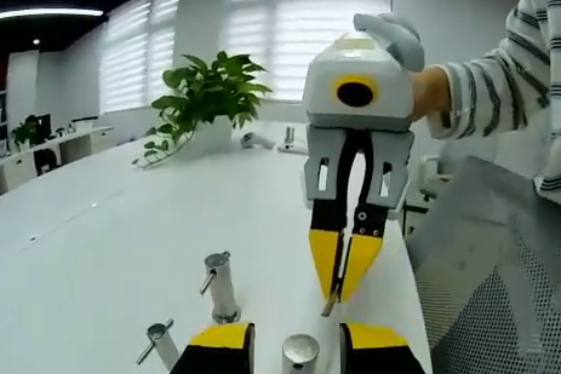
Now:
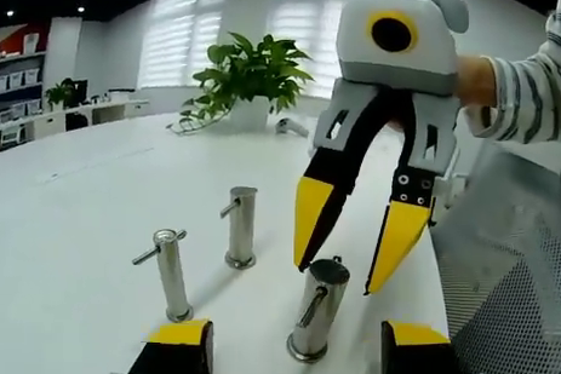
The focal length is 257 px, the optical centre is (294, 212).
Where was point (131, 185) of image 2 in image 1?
[108, 243]
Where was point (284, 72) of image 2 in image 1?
[241, 88]
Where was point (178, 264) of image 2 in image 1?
[172, 348]
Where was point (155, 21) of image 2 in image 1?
[110, 44]
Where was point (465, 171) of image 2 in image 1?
[435, 154]
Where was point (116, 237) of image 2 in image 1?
[108, 308]
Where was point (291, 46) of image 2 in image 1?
[246, 60]
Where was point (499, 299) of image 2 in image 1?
[475, 310]
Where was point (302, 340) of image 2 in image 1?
out of view
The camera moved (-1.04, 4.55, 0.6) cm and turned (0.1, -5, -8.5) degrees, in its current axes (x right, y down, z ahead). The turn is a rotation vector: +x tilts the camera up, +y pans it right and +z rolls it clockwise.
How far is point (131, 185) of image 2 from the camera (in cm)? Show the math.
In image 1: (108, 243)
Lens distortion: too large to triangulate
Estimated depth: about 31.7 cm
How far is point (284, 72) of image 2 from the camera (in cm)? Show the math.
In image 1: (241, 88)
Lens distortion: too large to triangulate
Estimated depth: about 74.7 cm
